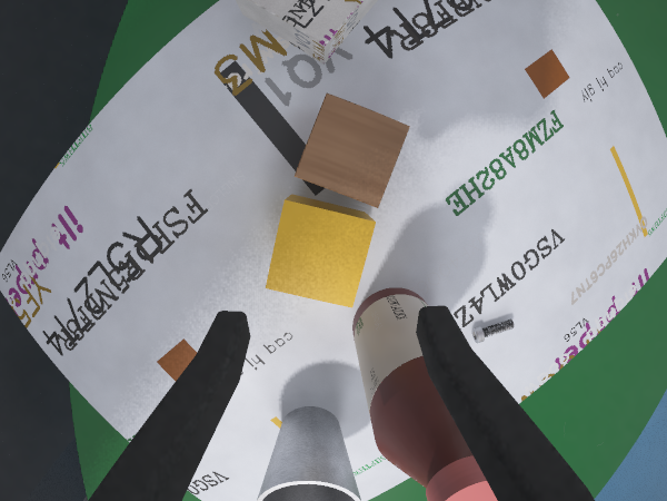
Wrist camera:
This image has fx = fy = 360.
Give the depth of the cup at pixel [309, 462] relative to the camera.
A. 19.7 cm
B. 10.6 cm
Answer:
A
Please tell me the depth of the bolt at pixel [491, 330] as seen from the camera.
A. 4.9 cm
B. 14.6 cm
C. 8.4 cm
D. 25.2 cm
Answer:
D
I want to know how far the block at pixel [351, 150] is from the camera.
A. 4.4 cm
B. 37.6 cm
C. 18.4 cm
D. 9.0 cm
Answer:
C
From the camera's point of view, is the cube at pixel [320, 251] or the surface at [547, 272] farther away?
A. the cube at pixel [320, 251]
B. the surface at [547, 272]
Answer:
B
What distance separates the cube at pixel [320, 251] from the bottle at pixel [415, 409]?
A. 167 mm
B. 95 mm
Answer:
B
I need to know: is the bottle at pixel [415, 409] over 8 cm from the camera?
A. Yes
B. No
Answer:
A
